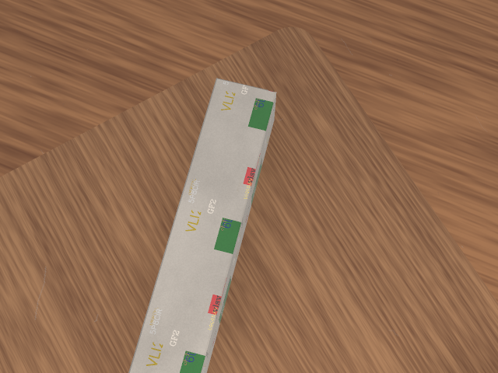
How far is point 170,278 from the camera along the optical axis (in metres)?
0.440

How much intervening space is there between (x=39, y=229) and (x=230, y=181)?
0.441 feet

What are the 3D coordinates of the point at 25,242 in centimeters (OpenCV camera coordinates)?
(-14.4, 3.6, 49.5)

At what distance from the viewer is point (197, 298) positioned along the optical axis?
43.7 centimetres

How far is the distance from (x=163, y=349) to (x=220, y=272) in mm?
54

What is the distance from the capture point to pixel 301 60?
1.757 ft

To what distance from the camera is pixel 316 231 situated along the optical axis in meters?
0.497

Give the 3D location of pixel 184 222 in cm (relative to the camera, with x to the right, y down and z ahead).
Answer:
(-3.8, 2.1, 45.1)

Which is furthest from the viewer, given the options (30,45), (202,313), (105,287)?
(30,45)

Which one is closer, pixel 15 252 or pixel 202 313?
pixel 202 313

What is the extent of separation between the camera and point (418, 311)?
1.578 feet

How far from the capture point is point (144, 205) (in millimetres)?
502

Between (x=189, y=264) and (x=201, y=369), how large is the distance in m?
0.060

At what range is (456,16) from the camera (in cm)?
54.7

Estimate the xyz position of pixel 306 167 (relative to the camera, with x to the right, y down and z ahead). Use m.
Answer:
(0.039, -0.013, 0.511)

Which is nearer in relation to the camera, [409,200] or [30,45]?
[409,200]

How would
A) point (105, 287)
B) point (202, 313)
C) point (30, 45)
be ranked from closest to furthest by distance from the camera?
point (202, 313)
point (105, 287)
point (30, 45)

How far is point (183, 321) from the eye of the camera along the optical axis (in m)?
0.433

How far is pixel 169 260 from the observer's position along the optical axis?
44.3cm

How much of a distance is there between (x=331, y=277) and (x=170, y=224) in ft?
0.358

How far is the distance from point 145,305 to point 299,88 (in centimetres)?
17.9

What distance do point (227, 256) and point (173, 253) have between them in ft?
0.104

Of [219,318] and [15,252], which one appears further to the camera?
[15,252]
